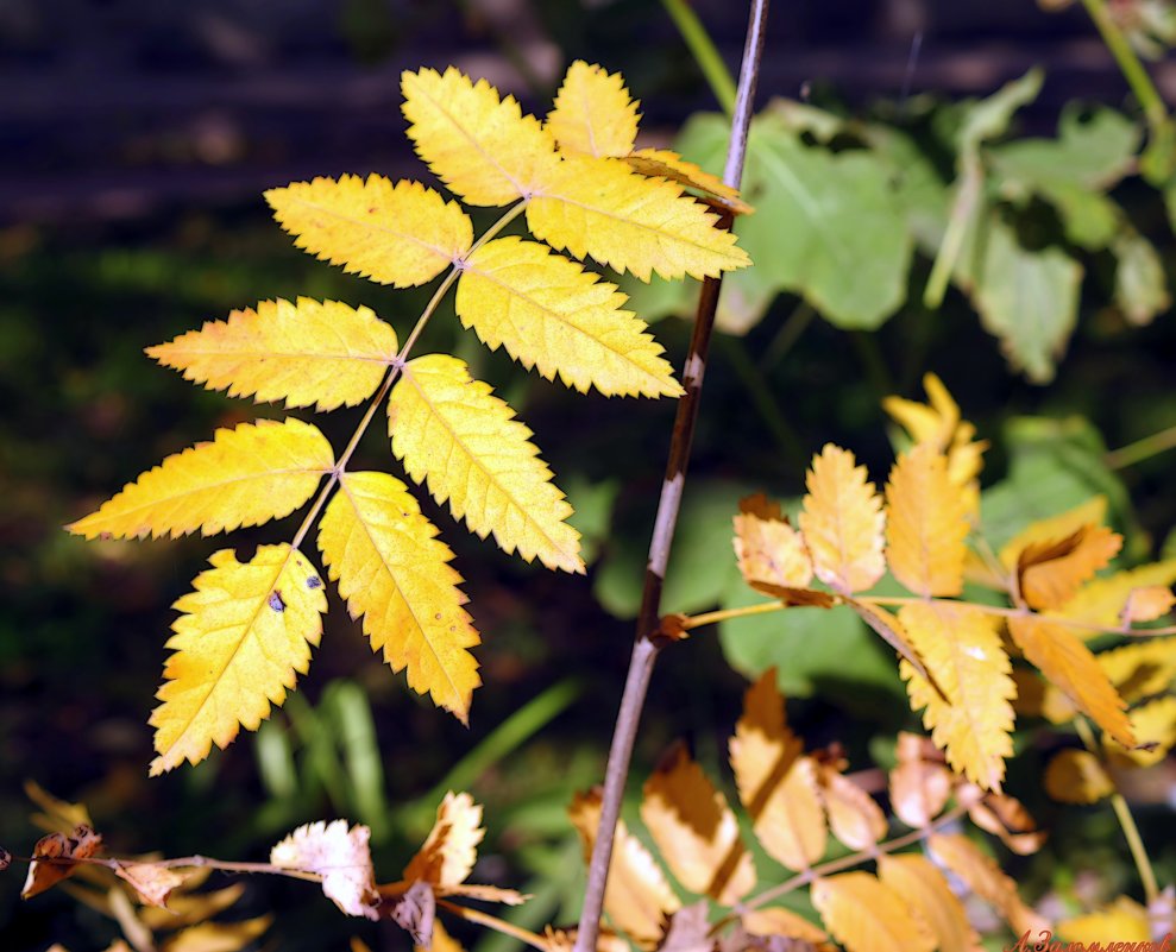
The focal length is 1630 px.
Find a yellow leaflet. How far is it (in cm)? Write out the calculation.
Location: (218, 484)
Endpoints: (73, 531), (329, 446)
Apparent span = √((329 - 73)² + (531 - 446)²) = 270 px
True span ≈ 4.8 cm
Distance = focal length · true span / apparent span = 1630 · 4.8 / 270 = 29.0 cm
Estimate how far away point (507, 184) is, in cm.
31.0
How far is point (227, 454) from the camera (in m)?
0.291
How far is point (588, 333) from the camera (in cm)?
28.7
